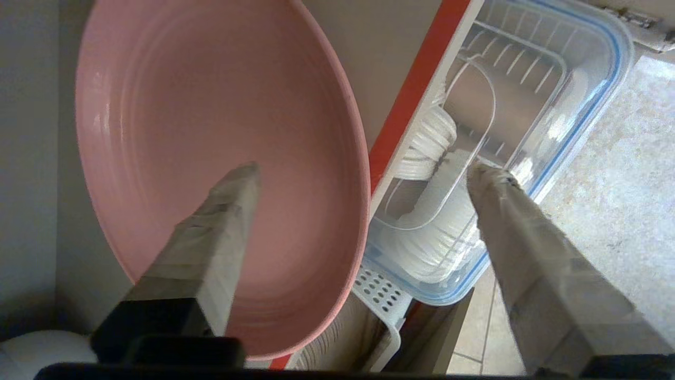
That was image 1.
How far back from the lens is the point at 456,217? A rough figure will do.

Approx. 13 inches.

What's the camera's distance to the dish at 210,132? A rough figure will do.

Approx. 8 inches.

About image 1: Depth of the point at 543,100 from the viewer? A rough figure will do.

Approx. 11 inches.

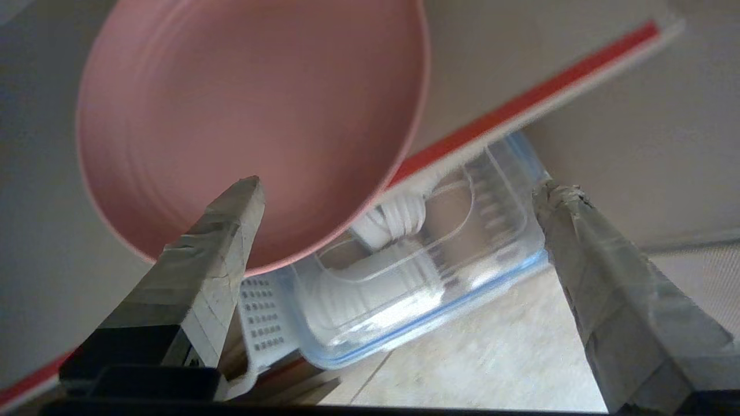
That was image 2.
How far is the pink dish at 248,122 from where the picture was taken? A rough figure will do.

Approx. 9 inches.

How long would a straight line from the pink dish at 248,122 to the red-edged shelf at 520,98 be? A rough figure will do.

Approx. 6 inches.

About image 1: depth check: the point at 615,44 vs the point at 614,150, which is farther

The point at 614,150.

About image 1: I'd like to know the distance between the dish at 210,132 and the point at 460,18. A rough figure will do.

Approx. 6 inches.

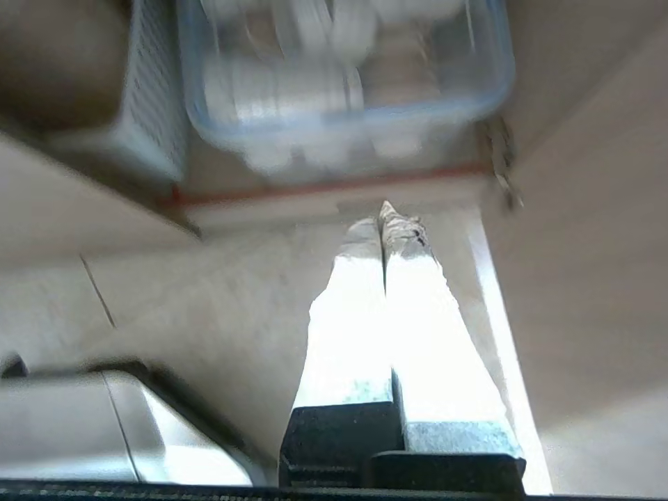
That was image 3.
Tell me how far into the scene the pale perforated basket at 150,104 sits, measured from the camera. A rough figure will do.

Approx. 20 inches.

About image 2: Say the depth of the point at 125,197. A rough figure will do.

Approx. 8 inches.

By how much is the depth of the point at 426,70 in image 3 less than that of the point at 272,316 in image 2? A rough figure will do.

3 inches.

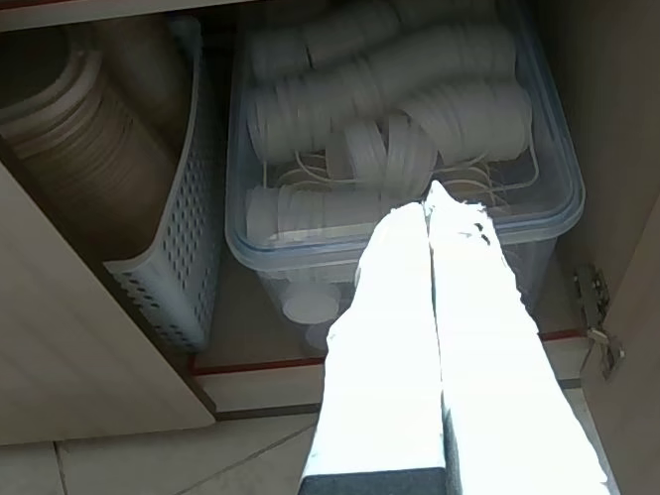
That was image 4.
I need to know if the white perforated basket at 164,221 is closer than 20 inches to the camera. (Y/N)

N.

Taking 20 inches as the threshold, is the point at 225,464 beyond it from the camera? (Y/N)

Y.

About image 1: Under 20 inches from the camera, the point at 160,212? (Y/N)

Y.

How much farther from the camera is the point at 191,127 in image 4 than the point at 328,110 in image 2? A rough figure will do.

18 inches.

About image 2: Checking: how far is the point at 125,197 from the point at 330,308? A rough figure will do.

Approx. 9 inches.

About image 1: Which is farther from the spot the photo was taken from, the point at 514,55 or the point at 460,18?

The point at 514,55.

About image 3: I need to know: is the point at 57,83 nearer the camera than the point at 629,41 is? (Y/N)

N.

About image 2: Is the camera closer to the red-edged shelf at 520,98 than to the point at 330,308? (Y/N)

Y.

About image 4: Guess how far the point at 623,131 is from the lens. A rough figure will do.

Approx. 19 inches.

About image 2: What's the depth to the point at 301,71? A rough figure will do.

Approx. 9 inches.

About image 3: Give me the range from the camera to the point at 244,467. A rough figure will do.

Approx. 17 inches.

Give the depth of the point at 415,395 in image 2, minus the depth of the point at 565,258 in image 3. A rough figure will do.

9 inches.

